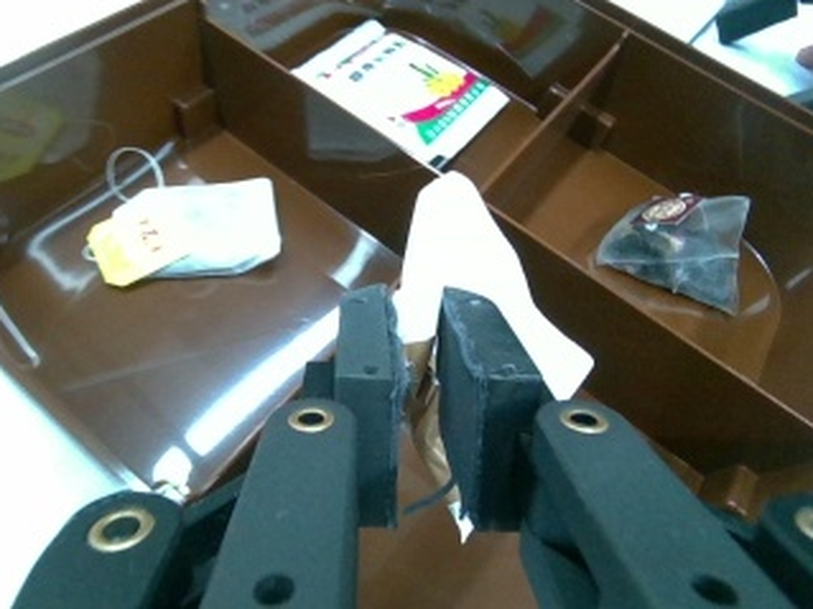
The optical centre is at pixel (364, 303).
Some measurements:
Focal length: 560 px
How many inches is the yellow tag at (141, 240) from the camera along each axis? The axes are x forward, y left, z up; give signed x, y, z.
(7.7, 3.1, 0.9)
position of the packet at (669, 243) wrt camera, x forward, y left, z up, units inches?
(8.5, -4.7, 0.9)
